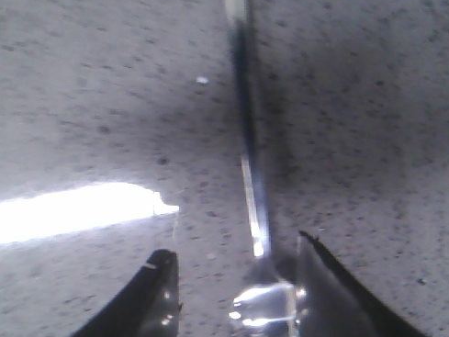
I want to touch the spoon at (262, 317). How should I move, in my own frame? right 1.0 centimeters, down 6.5 centimeters, forward 6.5 centimeters
